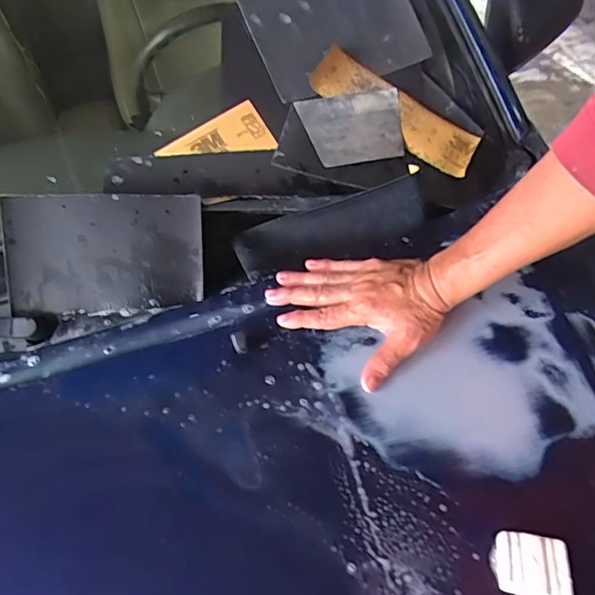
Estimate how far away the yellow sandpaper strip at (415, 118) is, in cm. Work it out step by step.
Edges: (318, 62), (471, 160)
Real span ≈ 24.8 cm
Span in pixels = √((471 − 318)² + (160 − 62)²) = 182 px
Focal length ≈ 500 px
Depth = focal length × real span / span in pixels = 500 × 24.8 / 182 = 68.1 cm
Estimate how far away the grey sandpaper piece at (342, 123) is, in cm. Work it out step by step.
Edges: (301, 122), (400, 108)
Real span ≈ 13.4 cm
Span in pixels = √((400 − 301)² + (122 − 108)²) = 100 px
Depth = focal length × real span / span in pixels = 500 × 13.4 / 100 = 67.0 cm
